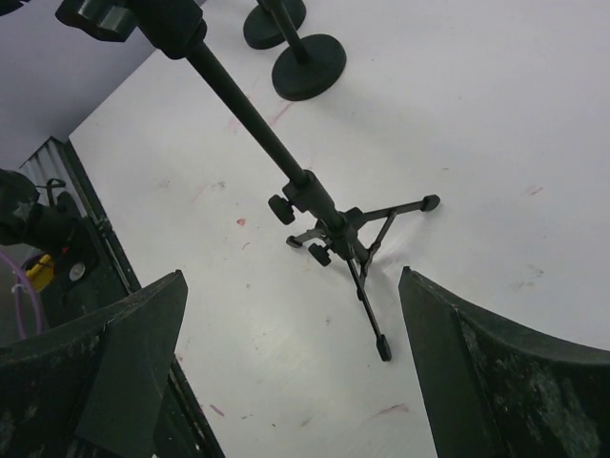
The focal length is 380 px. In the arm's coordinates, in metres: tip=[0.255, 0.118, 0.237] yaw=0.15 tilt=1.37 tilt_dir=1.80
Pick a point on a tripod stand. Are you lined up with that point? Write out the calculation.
Tripod stand: pixel (174, 28)
Going straight down, the gripper lands at: (394, 360)
Offset right in the image ≈ -0.016 m
Offset up in the image ≈ 0.075 m
Image right, in the arm's axes = (cos(yaw), sin(yaw)) = (cos(0.15), sin(0.15)) = (0.989, 0.149)
Image up, in the arm's axes = (-sin(yaw), cos(yaw)) = (-0.149, 0.989)
Move = offset right × image right + offset up × image up = -0.016 × (0.989, 0.149) + 0.075 × (-0.149, 0.989) = (-0.027, 0.072) m
New position = tip + move = (0.255, 0.118) + (-0.027, 0.072) = (0.228, 0.190) m
Distance to move = √((-0.027)² + 0.072²) = 0.077 m
Lined up (within 0.02 m)? 0.077 ≥ 0.02, so no
